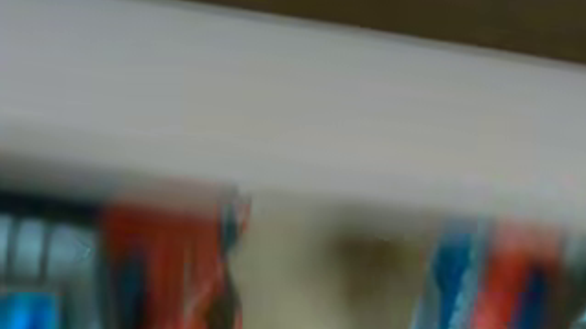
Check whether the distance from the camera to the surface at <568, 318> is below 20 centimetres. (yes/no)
yes
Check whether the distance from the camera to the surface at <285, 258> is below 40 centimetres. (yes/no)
yes
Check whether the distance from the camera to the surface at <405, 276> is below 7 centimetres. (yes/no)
no
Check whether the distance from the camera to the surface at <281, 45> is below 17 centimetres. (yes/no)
yes
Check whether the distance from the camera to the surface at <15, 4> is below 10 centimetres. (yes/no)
no
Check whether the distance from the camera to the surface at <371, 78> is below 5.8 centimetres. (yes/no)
no
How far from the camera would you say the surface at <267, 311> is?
15.6 centimetres
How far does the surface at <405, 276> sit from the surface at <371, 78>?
5.2 centimetres
